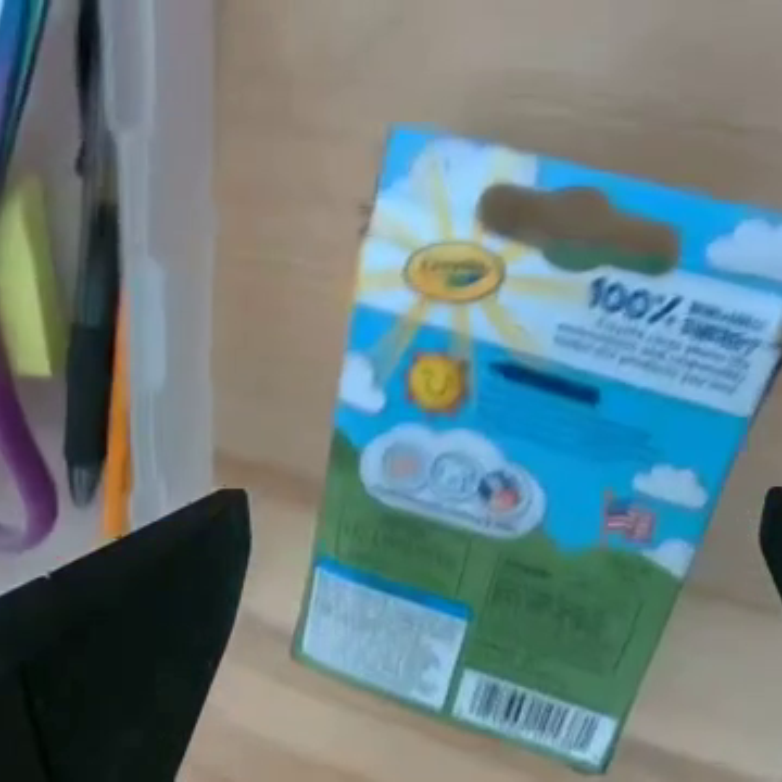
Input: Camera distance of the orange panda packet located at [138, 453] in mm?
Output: There isn't an orange panda packet in this view.
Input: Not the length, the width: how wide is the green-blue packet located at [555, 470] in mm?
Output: Approximately 68 mm.
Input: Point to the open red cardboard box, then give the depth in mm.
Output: No open red cardboard box in view, so I can't say.
